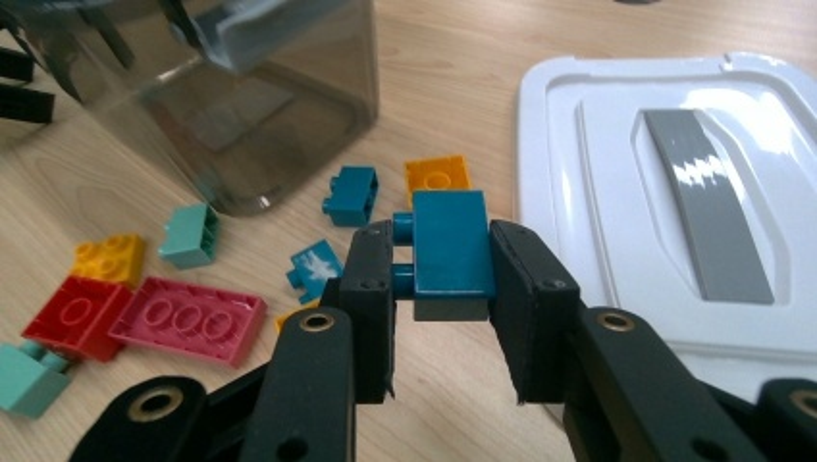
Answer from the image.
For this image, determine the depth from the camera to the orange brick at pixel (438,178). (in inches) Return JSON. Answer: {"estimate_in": 8.4}
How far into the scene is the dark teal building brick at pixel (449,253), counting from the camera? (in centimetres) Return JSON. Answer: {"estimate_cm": 10.0}
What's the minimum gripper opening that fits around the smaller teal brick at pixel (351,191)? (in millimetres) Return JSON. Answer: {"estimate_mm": 27}
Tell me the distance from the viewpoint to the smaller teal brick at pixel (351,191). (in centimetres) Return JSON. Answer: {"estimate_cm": 22.1}
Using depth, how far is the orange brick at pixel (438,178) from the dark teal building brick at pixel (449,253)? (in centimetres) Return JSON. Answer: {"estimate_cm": 11.8}
